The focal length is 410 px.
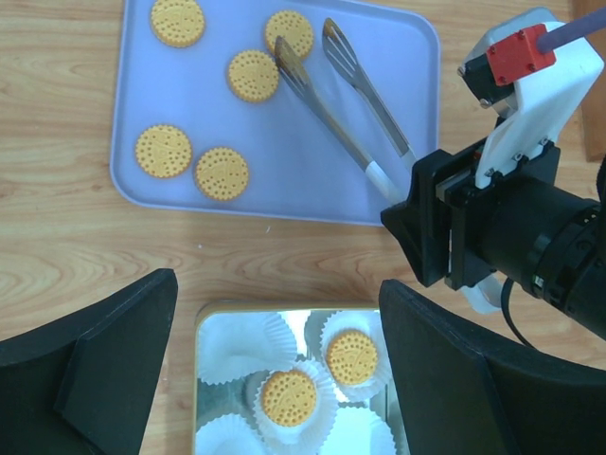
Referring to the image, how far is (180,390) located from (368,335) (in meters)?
0.177

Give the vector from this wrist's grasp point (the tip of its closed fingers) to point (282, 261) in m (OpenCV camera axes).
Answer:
(-0.010, 0.011, 0.234)

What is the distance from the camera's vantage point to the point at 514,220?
0.226 metres

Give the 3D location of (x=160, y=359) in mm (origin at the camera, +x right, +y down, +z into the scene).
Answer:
(-47, 44, 131)

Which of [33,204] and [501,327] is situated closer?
[33,204]

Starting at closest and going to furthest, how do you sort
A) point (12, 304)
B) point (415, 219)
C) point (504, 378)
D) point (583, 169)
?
point (504, 378) → point (415, 219) → point (12, 304) → point (583, 169)

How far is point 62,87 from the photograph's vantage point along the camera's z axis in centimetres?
34.2

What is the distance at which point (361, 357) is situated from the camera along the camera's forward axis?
1.239ft

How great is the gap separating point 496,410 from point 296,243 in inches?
12.57

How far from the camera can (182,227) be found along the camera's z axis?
361mm

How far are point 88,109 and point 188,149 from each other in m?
0.094

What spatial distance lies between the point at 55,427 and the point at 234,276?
301 millimetres

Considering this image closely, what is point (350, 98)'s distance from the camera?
41.0 cm

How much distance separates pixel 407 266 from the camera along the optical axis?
16.33 inches

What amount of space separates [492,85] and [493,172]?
0.048 meters

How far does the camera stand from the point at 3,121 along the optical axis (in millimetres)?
328

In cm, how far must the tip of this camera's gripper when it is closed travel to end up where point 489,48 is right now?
14.5

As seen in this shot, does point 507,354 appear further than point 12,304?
No

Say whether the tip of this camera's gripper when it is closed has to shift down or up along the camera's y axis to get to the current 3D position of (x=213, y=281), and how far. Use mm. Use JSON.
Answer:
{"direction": "down", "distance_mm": 28}

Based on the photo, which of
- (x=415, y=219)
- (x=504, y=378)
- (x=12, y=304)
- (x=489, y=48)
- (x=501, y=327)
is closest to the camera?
(x=504, y=378)

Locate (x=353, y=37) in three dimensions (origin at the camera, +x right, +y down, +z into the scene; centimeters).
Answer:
(5.0, -19.1, 41.6)

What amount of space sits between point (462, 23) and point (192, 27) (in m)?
0.291

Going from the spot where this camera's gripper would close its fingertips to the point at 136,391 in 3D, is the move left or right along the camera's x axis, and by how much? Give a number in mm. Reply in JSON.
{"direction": "left", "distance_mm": 36}

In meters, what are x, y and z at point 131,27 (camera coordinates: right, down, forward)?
(-0.155, -0.180, 0.358)

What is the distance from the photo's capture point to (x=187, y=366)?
35.2 centimetres

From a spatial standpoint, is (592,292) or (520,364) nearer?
(520,364)

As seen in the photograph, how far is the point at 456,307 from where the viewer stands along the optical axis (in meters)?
0.427
